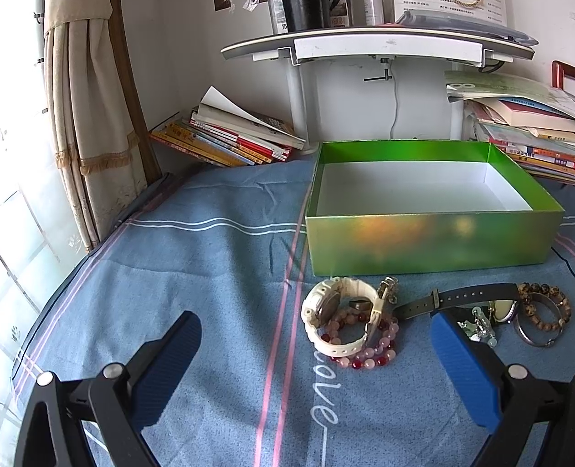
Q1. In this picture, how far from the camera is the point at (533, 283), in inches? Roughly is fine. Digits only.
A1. 8

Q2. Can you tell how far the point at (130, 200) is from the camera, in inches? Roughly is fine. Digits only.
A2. 19

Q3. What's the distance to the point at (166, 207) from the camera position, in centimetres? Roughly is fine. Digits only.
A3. 48

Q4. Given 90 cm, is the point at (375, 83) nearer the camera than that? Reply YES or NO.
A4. YES

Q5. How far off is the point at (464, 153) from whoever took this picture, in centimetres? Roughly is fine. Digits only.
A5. 36

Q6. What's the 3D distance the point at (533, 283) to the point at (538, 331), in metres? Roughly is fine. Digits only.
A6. 0.06

